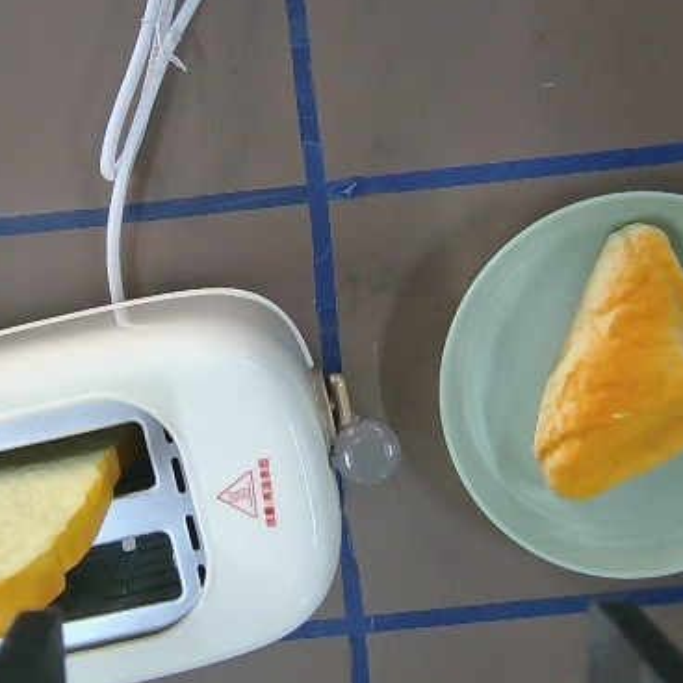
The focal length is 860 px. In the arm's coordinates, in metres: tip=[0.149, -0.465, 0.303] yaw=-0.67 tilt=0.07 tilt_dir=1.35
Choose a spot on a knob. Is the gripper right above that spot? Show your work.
Knob: at (368, 451)
Where the gripper would land: (304, 463)
Offset right in the image ≈ 0.024 m
Offset up in the image ≈ 0.001 m
Image right, in the arm's axes = (cos(yaw), sin(yaw)) = (cos(-0.67), sin(-0.67)) = (0.784, -0.621)
Image up, in the arm's axes = (-sin(yaw), cos(yaw)) = (0.621, 0.784)
Move = offset right × image right + offset up × image up = 0.024 × (0.784, -0.621) + 0.001 × (0.621, 0.784) = (0.019, -0.014) m
Goal = tip + move = (0.149, -0.465) + (0.019, -0.014) = (0.168, -0.479) m
Length of the move = √(0.019² + (-0.014)²) = 0.024 m
Lined up (within 0.02 m)? 0.024 ≥ 0.02, so no
